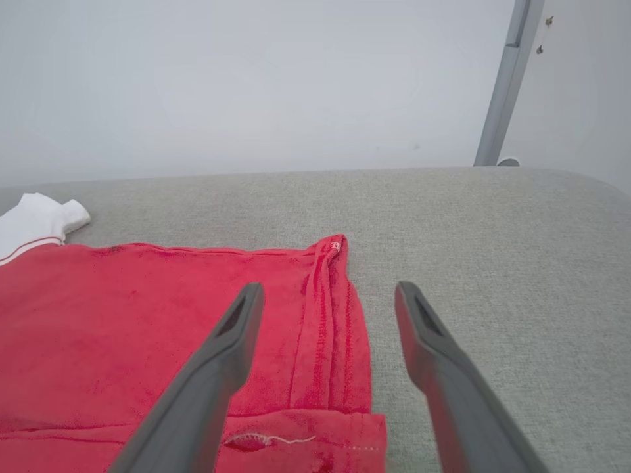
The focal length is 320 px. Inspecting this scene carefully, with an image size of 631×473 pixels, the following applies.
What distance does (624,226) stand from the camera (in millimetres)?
295

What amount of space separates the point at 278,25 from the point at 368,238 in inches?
13.35

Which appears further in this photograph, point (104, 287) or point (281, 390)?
point (104, 287)

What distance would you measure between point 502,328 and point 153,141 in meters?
0.58

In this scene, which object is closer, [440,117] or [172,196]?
[172,196]

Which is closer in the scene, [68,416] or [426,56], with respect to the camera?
[68,416]

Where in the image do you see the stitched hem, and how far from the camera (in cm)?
[329, 328], 21.8 cm

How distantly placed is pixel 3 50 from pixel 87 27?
143mm

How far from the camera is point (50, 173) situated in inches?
23.80

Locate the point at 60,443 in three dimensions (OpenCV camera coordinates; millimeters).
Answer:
(-143, 116, 181)

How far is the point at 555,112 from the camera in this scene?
0.52 meters

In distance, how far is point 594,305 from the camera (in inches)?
9.05

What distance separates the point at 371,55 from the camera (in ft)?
1.52

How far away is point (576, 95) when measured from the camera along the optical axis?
50.5 cm

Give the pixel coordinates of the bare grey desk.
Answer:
(526, 262)

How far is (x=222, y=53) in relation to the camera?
1.535ft

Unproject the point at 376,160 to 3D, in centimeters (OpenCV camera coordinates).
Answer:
(11.0, -13.5, 57.6)

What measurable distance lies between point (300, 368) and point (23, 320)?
0.736ft

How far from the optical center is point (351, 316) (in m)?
0.23
